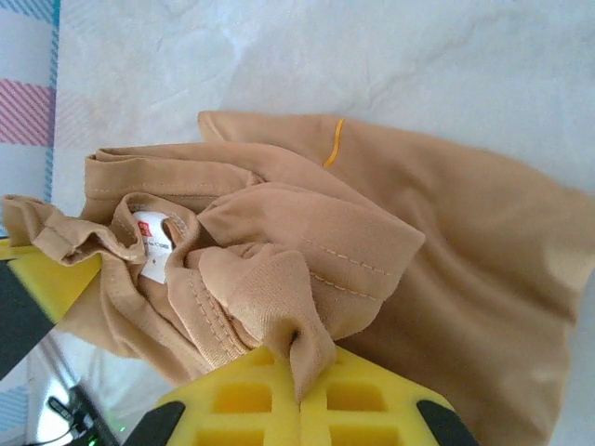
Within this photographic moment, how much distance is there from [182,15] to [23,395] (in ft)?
2.34

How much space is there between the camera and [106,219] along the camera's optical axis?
0.18m

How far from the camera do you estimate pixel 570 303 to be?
0.13 m

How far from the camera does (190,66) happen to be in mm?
281

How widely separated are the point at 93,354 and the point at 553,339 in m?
0.47

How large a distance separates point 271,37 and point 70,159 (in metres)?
0.36

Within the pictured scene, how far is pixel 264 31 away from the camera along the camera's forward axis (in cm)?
22.8

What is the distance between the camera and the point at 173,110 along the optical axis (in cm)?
29.9

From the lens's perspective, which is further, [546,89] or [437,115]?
[437,115]

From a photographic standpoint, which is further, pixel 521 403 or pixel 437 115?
pixel 437 115

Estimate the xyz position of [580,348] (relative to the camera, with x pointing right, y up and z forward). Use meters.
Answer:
(0.106, -0.046, 0.133)

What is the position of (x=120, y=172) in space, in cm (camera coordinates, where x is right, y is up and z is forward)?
(-8.0, 2.4, 16.9)

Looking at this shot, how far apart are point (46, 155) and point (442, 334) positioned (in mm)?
621

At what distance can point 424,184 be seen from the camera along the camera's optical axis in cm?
16.1

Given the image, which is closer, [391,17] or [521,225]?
[521,225]

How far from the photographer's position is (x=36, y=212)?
160mm

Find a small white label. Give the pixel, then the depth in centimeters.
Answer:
(149,243), 16.5 centimeters

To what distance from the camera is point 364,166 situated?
17.9 cm
